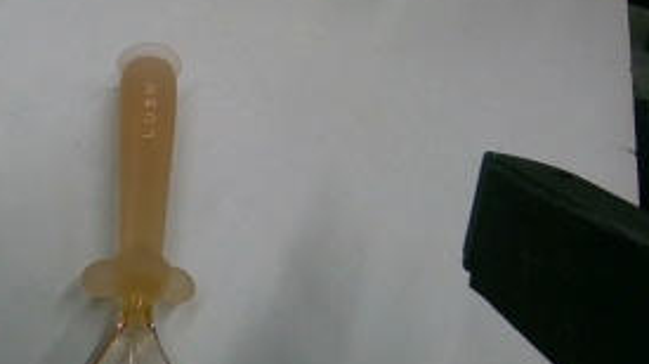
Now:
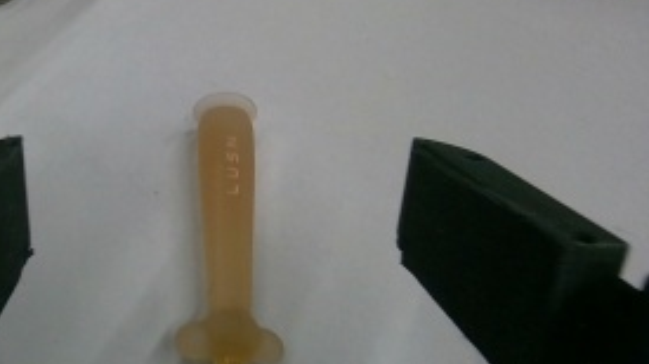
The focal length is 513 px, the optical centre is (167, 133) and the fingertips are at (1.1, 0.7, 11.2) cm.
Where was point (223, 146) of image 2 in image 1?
[143, 93]
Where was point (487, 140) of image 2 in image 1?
[413, 97]
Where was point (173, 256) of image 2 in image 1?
[91, 203]
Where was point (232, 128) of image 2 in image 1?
[153, 77]
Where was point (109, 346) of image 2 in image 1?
[17, 289]
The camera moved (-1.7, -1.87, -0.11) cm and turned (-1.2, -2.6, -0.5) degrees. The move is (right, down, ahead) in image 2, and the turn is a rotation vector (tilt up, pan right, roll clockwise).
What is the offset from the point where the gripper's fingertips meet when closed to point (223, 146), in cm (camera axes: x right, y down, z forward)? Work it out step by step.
Match in image 1: (143, 93)
Lens distortion: small
With the camera's turn undone = (143, 93) rotated by (1.2, 2.6, 0.5) degrees = (167, 82)
Parallax in y = 82 − 146 = -64 px
Pixels from centre = 82 − 133 = -51 px
Depth = (focal length × move down − pixels from centre × move ahead) / parallax = (513 × (-1.87) − (-51) × (-0.11)) / (-64) = (-959.31 − 5.61) / (-64) = -964.92 / (-64) = 15.1 cm
Right of the camera = (x − centre x) × depth / focal length = (223 − 167) × 15.1 / 513 = 1.6 cm
Down from the camera = (y − centre y) × depth / focal length = (146 − 133) × 15.1 / 513 = 0.4 cm
From the fingertips = (right, down, depth) − fingertips = (1.6, 0.4, 15.1) − (1.1, 0.7, 11.2) = (0.5, -0.3, 3.9) cm
Would the fingertips close on that exact spot? no
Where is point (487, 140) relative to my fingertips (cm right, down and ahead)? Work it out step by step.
Match in image 1: (413, 97)
Lens distortion: small
With the camera's turn undone = (413, 97) rotated by (1.2, 2.6, 0.5) degrees = (443, 88)
Parallax in y = 88 − 140 = -52 px
Pixels from centre = 88 − 133 = -45 px
Depth = (focal length × move down − pixels from centre × move ahead) / parallax = (513 × (-1.87) − (-45) × (-0.11)) / (-52) = (-959.31 − 4.95) / (-52) = -964.26 / (-52) = 18.5 cm
Right of the camera ≈ 11.7 cm
Down from the camera ≈ 0.3 cm
From the fingertips = (right, down, depth) − fingertips = (11.7, 0.3, 18.5) − (1.1, 0.7, 11.2) = (10.6, -0.4, 7.3) cm
Would the fingertips close on that exact spot? no
